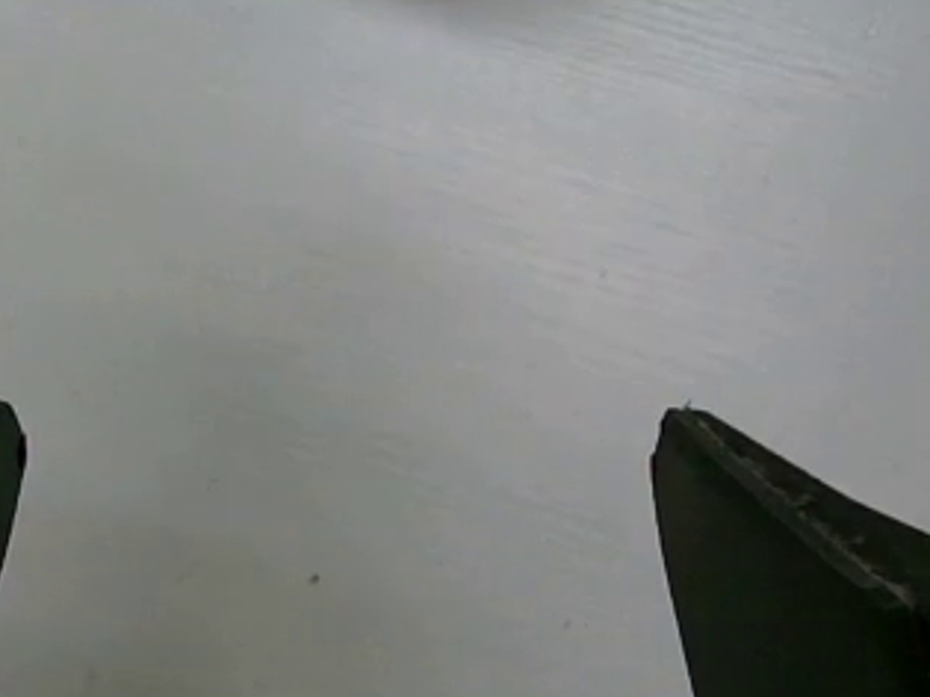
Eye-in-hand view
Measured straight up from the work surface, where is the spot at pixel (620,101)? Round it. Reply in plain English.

Relative to the work surface, the height of the spot at pixel (620,101) is 0 centimetres.

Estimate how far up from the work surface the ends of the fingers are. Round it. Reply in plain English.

The tool tip's height over the work surface is 20 centimetres.

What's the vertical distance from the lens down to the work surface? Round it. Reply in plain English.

The camera is 35 centimetres above the work surface.

